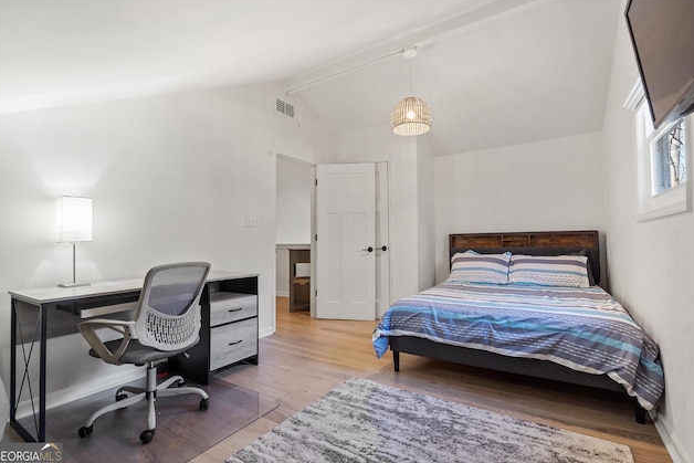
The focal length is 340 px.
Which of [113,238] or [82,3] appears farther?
[113,238]

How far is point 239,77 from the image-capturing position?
302 centimetres

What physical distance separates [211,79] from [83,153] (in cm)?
107

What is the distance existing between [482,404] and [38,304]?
2459 mm

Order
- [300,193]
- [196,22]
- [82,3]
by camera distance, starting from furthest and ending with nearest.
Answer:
[300,193] → [196,22] → [82,3]

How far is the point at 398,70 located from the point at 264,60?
1531mm

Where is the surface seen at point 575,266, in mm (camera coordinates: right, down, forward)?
(2335, 361, 3533)

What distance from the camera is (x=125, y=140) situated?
8.13ft

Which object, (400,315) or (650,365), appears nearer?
(650,365)

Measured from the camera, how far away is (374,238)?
14.2ft

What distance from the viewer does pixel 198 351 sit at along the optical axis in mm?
2486

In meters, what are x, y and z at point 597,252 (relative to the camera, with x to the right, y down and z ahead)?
(2.75, 0.23, 3.79)

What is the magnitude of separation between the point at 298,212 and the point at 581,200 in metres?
4.18

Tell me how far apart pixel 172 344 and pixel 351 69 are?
2.90 m

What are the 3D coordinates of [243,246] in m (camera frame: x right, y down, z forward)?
(-1.01, 0.15, 3.37)

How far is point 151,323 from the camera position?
1.78 meters

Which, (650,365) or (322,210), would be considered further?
(322,210)

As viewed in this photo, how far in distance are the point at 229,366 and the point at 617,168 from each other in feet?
12.0

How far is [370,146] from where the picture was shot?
454cm

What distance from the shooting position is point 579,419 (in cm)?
192

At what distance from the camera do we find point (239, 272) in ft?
10.2

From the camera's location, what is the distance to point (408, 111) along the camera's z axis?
2975 mm

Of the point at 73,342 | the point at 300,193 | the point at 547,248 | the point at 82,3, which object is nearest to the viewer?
the point at 82,3
